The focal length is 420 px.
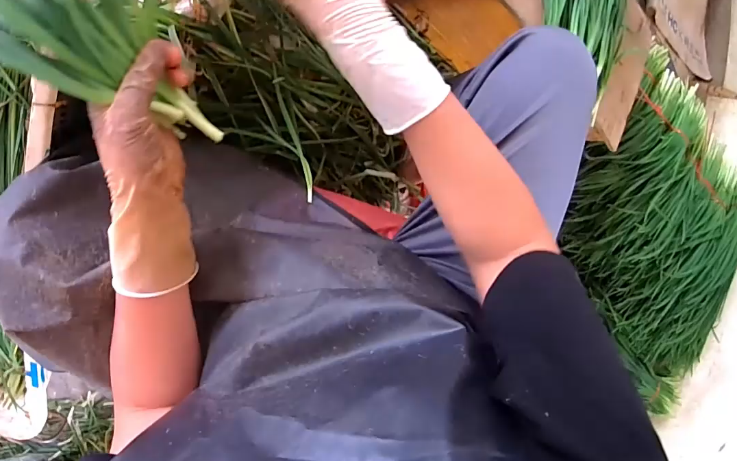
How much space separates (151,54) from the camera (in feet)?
0.786

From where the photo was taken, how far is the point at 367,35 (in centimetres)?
28.7

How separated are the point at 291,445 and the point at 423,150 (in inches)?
9.40

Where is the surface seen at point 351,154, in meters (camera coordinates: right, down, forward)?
(-0.026, -0.120, 0.660)

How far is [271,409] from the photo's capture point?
251 millimetres

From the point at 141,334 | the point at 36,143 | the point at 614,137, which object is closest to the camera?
the point at 141,334

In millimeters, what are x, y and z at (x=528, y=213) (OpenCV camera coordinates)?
(140, -11, 346)

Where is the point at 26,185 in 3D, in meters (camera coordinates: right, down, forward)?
(-0.305, -0.033, 0.287)

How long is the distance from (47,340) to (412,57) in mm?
392

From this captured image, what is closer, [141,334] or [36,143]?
[141,334]

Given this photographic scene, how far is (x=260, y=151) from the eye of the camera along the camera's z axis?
0.599 meters

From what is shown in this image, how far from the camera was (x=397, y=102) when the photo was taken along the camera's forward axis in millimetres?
308

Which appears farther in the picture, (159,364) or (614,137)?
(614,137)

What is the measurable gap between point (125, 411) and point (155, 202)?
0.216 m

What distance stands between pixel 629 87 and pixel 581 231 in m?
0.362

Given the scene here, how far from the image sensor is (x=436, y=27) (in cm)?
73.2

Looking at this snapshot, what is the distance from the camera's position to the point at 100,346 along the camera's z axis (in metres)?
0.323

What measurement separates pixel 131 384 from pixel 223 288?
12.6cm

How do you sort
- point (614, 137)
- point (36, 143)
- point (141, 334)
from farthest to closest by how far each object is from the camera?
point (614, 137) > point (36, 143) > point (141, 334)

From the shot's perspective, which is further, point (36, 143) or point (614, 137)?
point (614, 137)

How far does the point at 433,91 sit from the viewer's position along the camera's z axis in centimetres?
31.2

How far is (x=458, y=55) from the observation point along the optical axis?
0.776m

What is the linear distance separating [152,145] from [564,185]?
0.421 metres
